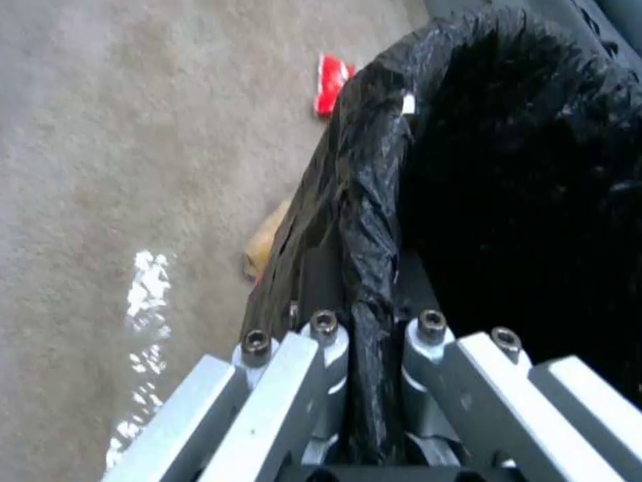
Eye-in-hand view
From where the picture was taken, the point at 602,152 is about 7 inches away.
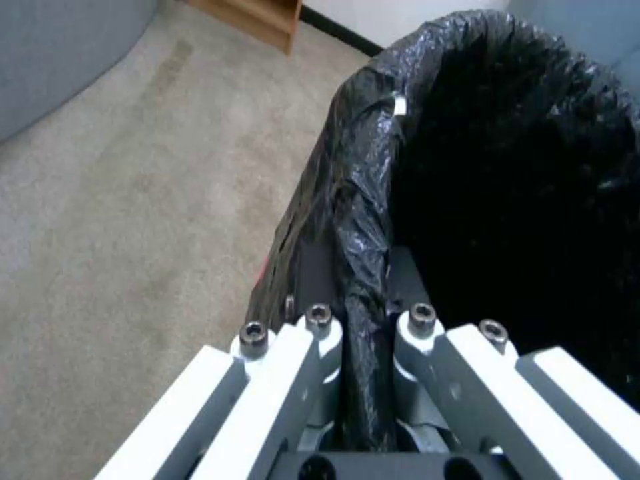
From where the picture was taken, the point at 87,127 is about 24 inches away.
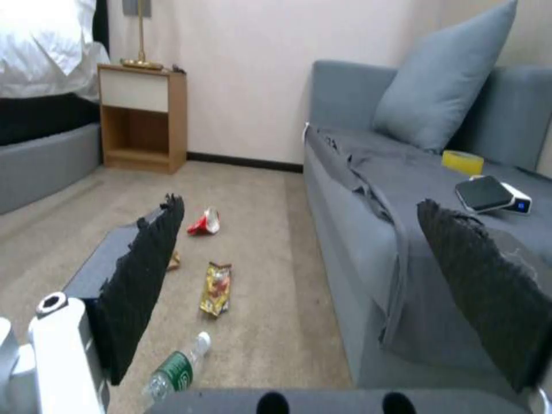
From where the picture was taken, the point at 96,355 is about 3 inches away.
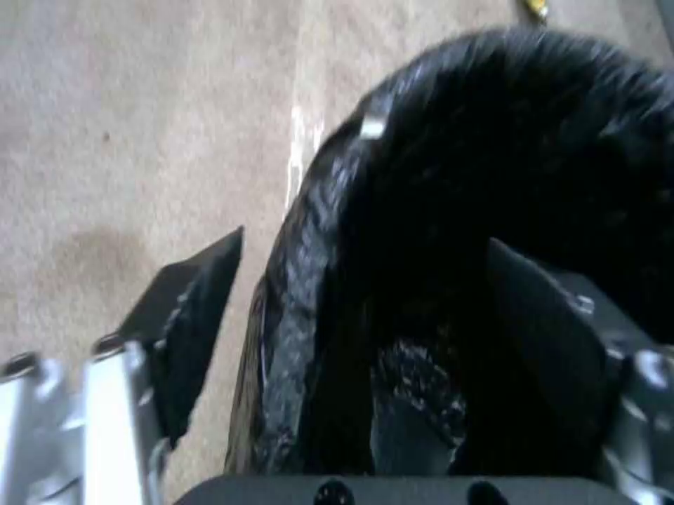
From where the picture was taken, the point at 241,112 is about 17 inches away.
